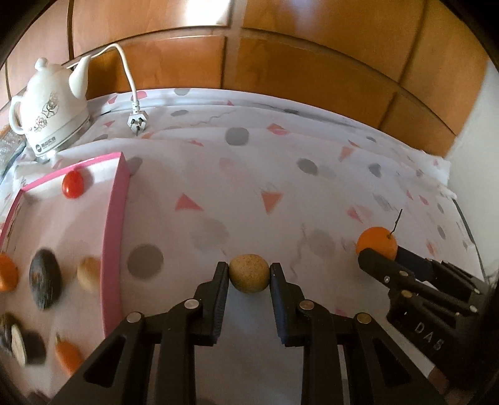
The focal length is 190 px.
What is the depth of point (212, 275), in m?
0.134
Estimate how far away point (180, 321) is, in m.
0.061
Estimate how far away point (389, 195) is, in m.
0.240
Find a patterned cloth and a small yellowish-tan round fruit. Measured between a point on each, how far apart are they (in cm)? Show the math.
Patterned cloth: pixel (233, 173), depth ≈ 20.3 cm
Small yellowish-tan round fruit: pixel (248, 270), depth ≈ 10.6 cm
Difference in the image plane ≈ 7.9 cm
Depth difference = 20.3 - 10.6 = 9.7 cm
Total distance = sqrt(difference in the image plane^2 + depth difference^2) = sqrt(7.9^2 + 9.7^2) = 12.5 cm
